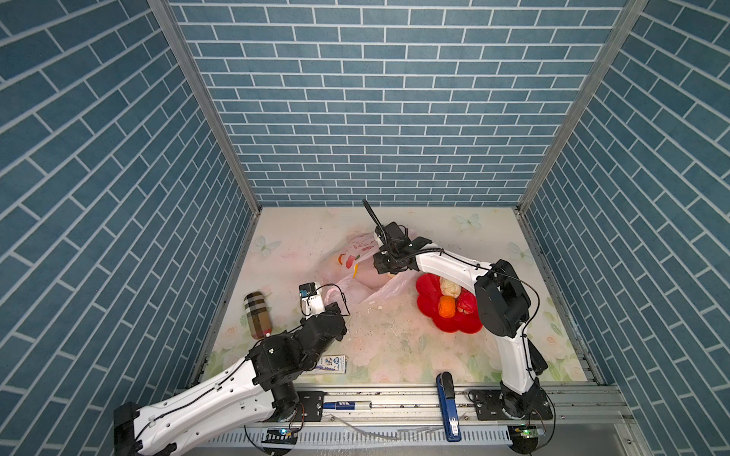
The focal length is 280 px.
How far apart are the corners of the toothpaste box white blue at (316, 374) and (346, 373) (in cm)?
8.5
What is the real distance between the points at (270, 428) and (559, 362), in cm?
83.5
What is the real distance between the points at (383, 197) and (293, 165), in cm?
39.5
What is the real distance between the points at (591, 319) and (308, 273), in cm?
94.6
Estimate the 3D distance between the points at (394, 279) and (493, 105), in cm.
65.7
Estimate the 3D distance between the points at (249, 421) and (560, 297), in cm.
104.5
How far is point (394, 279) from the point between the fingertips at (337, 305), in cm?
17.8
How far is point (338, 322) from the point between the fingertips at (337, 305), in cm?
19.0
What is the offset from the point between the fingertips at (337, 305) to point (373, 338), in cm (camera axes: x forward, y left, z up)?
11.3, -9.6, -13.4
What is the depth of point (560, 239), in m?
1.026
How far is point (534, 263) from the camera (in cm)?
106.8
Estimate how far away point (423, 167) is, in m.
1.104
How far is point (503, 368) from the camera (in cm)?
64.3
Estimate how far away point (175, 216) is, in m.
0.771
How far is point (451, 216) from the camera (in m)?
1.220
